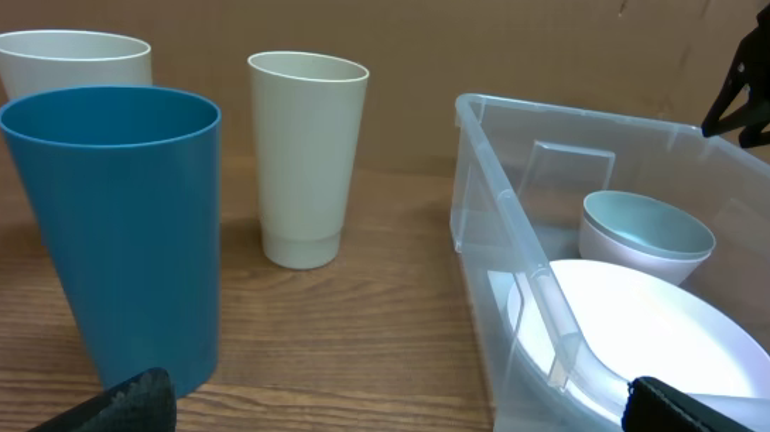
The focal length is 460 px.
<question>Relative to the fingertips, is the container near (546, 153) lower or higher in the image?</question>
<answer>The container near (546, 153) is higher in the image.</answer>
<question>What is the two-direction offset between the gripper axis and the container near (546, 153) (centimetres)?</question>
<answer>Shift 15.0 centimetres right and 6.9 centimetres down.</answer>
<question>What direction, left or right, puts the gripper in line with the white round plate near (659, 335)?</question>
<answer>Right, that's it.</answer>
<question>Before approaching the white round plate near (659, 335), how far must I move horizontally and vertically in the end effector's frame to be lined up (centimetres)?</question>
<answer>Shift 19.5 centimetres right and 15.4 centimetres down.</answer>
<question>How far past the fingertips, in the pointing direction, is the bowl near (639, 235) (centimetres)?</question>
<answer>Something like 31.4 centimetres.</answer>
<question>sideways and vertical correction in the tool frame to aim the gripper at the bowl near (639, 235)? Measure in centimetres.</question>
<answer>It's 22.1 centimetres right and 12.1 centimetres down in the gripper's frame.</answer>
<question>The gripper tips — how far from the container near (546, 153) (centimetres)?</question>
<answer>It measures 43.7 centimetres.</answer>
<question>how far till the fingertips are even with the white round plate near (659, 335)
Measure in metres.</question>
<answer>Estimated 0.208 metres.</answer>
